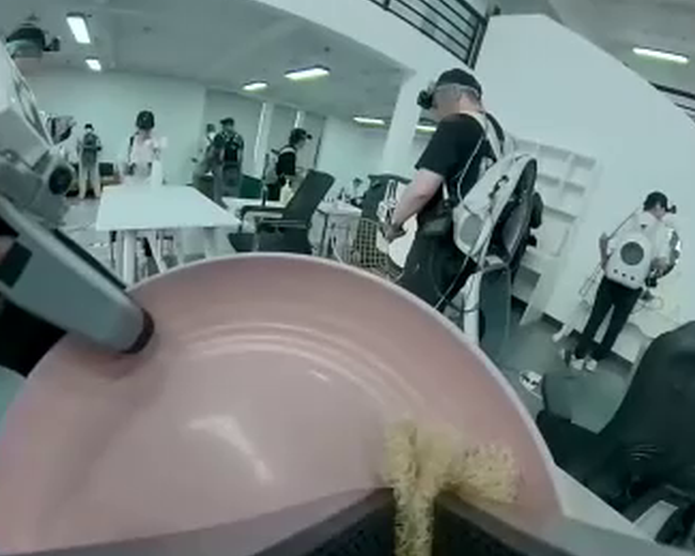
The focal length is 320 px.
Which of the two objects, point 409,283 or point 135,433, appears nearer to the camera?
point 135,433

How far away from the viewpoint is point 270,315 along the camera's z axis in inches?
6.20

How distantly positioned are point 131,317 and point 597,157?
374.3 centimetres

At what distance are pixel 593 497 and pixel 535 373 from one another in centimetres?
210.5

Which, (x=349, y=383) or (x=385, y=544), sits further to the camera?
(x=349, y=383)

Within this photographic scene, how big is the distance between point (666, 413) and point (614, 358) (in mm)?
2979

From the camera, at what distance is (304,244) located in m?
2.207

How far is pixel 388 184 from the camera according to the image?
10.819ft

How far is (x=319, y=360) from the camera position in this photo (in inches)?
5.95

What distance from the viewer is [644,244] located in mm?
2023

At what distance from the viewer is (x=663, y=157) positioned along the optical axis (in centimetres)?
208.4

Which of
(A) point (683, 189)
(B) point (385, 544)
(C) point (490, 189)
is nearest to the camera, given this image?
(B) point (385, 544)

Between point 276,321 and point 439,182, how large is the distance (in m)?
1.116

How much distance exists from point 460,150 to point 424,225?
31.5cm

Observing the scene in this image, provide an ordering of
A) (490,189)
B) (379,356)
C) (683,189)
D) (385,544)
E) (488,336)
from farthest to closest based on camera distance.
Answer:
(683,189) > (488,336) > (490,189) > (379,356) > (385,544)

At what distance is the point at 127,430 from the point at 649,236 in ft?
10.955

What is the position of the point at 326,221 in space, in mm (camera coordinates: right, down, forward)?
(-241, -627, 3633)

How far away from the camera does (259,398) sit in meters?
0.149

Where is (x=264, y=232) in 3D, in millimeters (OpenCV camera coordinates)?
(-555, -308, 2187)

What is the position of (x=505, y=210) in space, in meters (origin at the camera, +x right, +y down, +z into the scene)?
(0.548, -0.255, 1.051)

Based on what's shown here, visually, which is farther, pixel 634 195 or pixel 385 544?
pixel 634 195

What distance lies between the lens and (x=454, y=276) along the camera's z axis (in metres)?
1.218

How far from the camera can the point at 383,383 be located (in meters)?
0.142
